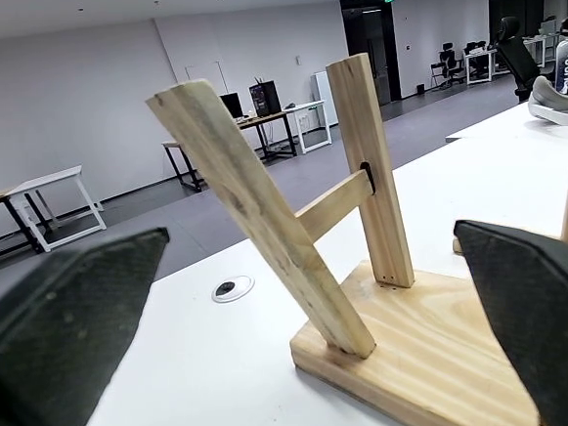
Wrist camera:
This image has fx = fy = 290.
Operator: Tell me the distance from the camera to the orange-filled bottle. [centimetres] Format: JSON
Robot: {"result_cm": null}
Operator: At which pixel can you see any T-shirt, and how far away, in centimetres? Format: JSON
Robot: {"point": null, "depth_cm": null}
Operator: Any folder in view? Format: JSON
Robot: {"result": false}
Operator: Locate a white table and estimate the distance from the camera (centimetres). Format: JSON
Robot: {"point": [191, 371], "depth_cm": 27.7}
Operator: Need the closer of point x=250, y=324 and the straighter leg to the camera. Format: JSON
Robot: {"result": "straighter leg"}
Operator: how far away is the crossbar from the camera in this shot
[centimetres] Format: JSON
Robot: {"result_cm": 21.0}
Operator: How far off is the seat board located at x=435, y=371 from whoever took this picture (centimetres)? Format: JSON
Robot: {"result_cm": 19.2}
